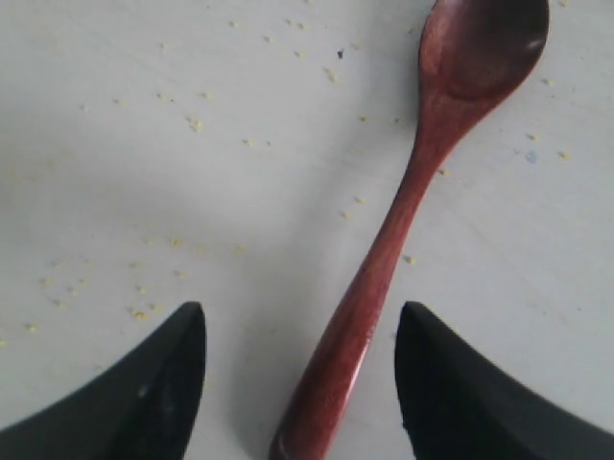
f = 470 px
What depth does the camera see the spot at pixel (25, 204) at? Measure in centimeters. Roughly 16.5 cm.
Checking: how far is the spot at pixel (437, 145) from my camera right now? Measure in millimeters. Roughly 164 mm.
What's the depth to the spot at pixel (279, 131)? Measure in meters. Roughly 0.171 m.
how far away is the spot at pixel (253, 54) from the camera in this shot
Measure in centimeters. Roughly 17.8 cm.
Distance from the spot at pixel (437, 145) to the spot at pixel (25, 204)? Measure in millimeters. Roughly 144 mm.
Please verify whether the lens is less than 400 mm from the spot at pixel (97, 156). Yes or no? Yes.
